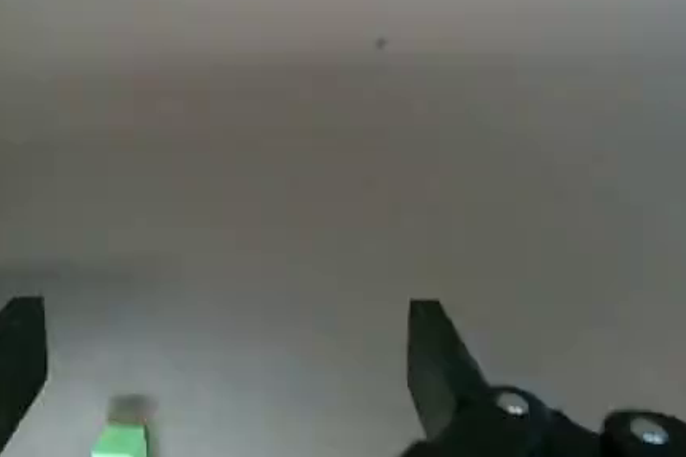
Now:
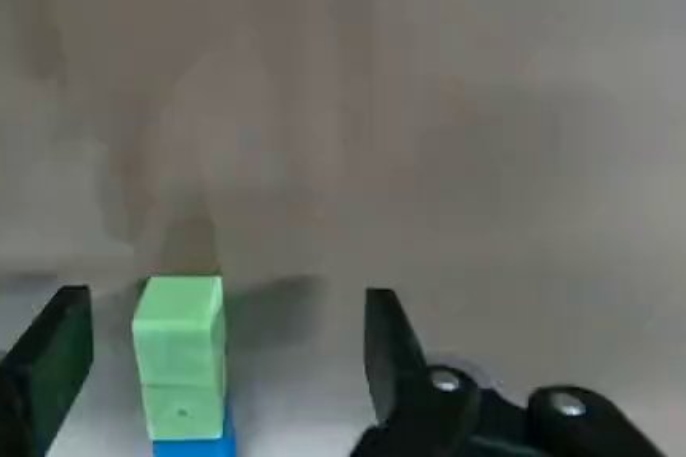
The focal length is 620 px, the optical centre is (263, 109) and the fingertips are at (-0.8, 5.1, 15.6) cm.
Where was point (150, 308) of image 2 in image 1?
[102, 445]
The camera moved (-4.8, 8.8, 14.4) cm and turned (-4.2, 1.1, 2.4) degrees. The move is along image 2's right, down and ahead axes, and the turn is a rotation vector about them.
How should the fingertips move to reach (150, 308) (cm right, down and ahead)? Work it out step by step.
Same point in image 1: (102, 445)
Lens distortion: too large to triangulate
Depth ≈ 14.8 cm
Right of the camera = (x - centre x) · depth / focal length = (150 - 263) · 14.8 / 620 = -2.7 cm
Down from the camera = (y - centre y) · depth / focal length = (308 - 109) · 14.8 / 620 = 4.8 cm
Offset = (right, down, depth) - fingertips = (-2.7, 4.8, 14.8) - (-0.8, 5.1, 15.6) = (-1.9, -0.3, -0.8) cm
If I closed now, would that point be between the fingertips? yes
